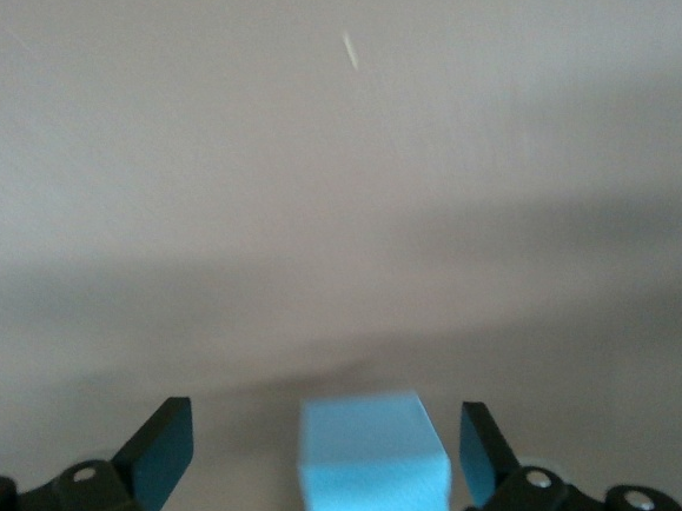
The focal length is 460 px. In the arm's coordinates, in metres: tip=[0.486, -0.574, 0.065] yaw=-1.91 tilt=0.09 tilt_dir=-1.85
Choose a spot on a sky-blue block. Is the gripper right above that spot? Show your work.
Sky-blue block: at (373, 464)
Where the gripper would land: (323, 370)
Error right in the picture ~ 0.018 m
Error up in the picture ~ -0.019 m
Picture right, in the arm's axes = (cos(yaw), sin(yaw)) = (cos(-1.91), sin(-1.91)) = (-0.333, -0.943)
Picture up, in the arm's axes = (-sin(yaw), cos(yaw)) = (0.943, -0.333)
Move = error right * picture right + error up * picture up = 0.018 * (-0.333, -0.943) + (-0.019) * (0.943, -0.333) = (-0.024, -0.011) m
Goal = tip + move = (0.486, -0.574) + (-0.024, -0.011) = (0.462, -0.585) m
Distance to move = sqrt((-0.024)**2 + (-0.011)**2) = 0.026 m
Lined up (within 0.02 m)? 0.026 >= 0.02, so no
